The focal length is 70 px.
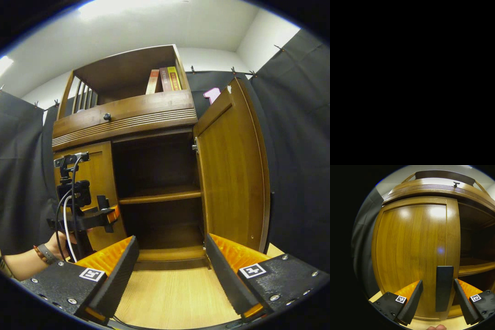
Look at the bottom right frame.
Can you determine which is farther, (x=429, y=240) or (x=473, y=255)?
(x=473, y=255)

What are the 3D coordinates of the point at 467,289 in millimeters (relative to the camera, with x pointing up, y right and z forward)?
(-79, 79, 73)

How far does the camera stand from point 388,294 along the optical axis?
0.081 meters

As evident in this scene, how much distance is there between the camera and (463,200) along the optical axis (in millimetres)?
127

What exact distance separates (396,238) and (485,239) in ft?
1.464

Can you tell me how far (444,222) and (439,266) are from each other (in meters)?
0.105

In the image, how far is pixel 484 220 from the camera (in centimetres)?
17.8

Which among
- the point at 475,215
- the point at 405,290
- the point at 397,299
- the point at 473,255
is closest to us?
the point at 397,299

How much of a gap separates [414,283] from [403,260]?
0.189ft

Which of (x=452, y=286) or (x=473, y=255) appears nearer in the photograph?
(x=452, y=286)

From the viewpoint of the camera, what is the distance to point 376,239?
188 mm

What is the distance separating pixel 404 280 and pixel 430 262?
8.1 cm

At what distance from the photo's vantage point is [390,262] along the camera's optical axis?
16.8 cm

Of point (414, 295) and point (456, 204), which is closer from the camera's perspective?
point (414, 295)

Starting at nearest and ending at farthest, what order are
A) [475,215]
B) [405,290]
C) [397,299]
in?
[397,299] < [405,290] < [475,215]

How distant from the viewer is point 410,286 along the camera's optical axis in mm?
120

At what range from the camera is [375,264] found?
186 mm

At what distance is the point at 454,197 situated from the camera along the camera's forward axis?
0.429 ft

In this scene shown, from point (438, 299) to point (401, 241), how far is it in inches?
6.81

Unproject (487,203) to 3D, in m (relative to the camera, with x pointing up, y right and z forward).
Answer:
(0.195, 0.239, 0.105)

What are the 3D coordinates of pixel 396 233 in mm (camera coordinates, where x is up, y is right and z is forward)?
(36, -39, 165)

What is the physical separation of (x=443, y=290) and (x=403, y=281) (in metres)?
0.093

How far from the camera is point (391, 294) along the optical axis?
0.083 metres
